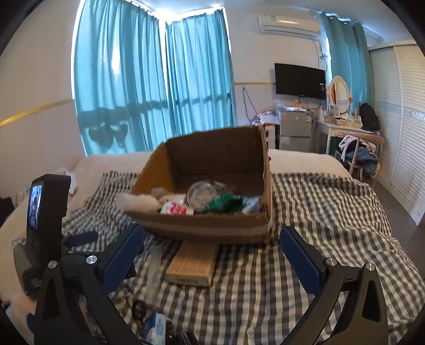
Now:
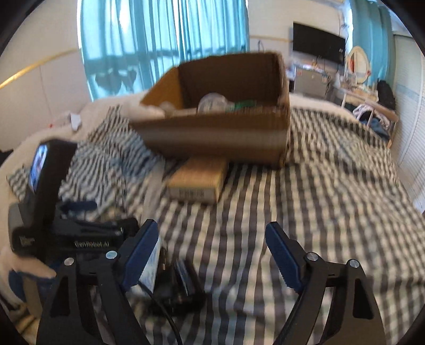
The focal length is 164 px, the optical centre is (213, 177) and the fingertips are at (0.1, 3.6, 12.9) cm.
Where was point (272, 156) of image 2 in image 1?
[257, 239]
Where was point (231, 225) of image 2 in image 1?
[222, 305]
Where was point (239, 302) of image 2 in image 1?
out of view
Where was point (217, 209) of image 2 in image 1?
[210, 291]
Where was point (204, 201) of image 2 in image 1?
[199, 285]
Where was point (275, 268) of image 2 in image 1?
[258, 336]
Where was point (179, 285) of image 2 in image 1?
out of view
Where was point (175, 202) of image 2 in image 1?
[174, 286]
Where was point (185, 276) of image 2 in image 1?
[187, 342]
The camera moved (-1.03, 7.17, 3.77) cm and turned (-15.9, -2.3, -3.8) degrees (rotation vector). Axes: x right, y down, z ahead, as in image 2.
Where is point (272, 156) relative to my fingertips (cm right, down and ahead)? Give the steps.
Same point in image 1: (257, 239)
Lens distortion: too large to triangulate
Estimated depth ≈ 24.3 cm
Right of the camera ≈ 9.3 cm
Down from the camera ≈ -3.3 cm
Offset = (right, down, depth) - fingertips = (9.3, -3.3, 24.3) - (0.1, 3.6, 12.9) = (9.2, -6.9, 11.4) cm
Would closing now pinch that exact spot? no
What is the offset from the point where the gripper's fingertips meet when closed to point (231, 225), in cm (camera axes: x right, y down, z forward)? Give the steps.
Same point in image 1: (222, 305)
Lens distortion: too large to triangulate
Estimated depth ≈ 18.8 cm
Right of the camera ≈ 2.2 cm
Down from the camera ≈ 5.7 cm
Offset = (right, down, depth) - fingertips = (2.2, 5.7, 18.8) - (0.1, 3.6, 12.9) = (2.1, 2.1, 5.9) cm
Would closing now pinch that exact spot? no
